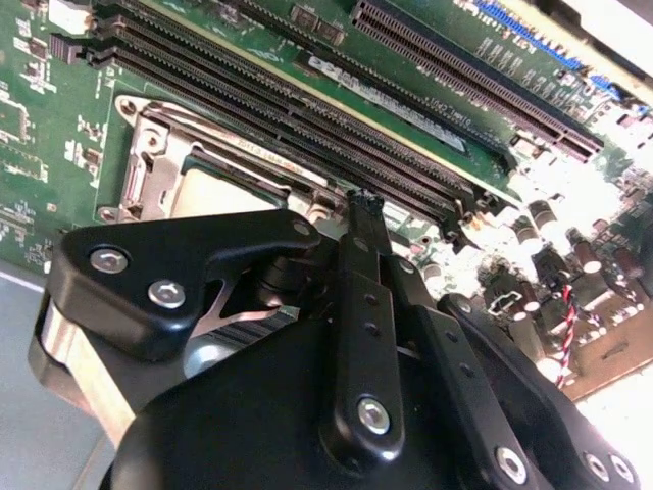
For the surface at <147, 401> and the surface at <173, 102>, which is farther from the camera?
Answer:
The surface at <173, 102> is further away.
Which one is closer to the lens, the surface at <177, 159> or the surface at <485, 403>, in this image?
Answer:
The surface at <485, 403> is closer to the camera.
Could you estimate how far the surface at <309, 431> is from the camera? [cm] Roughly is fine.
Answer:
About 6 cm.
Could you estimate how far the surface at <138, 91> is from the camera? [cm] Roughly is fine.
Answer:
Around 14 cm.
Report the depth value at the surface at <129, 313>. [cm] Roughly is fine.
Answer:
Estimated at 7 cm.
